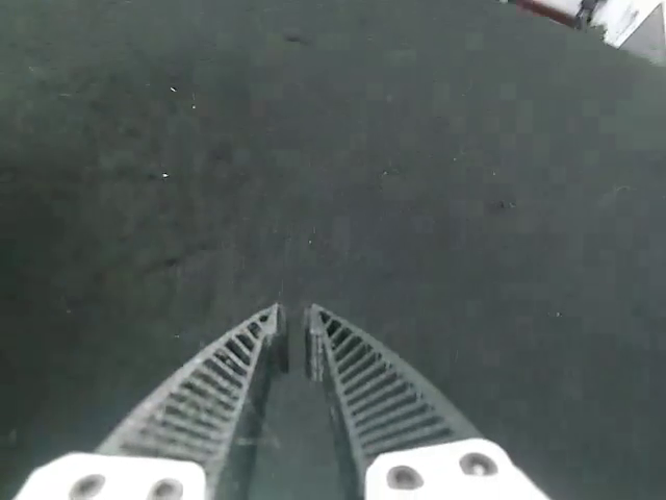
Between pixel (449,482) and pixel (475,283), how much farther out is the latter?
Approx. 17.7 cm.
Between pixel (178,430) and pixel (165,170), how much farther out is the latter?
Approx. 16.3 cm.
Between pixel (63,148) and pixel (62,17), how much farther out is the latter?
Approx. 4.1 cm.
distance from camera to pixel (111,148)?
Approx. 25.4 cm.
What distance separates pixel (62,17) from pixel (178,430)?
Approx. 29.8 cm.
Distance of pixel (111,148) relative to pixel (165,170)?
Approx. 3.2 cm.
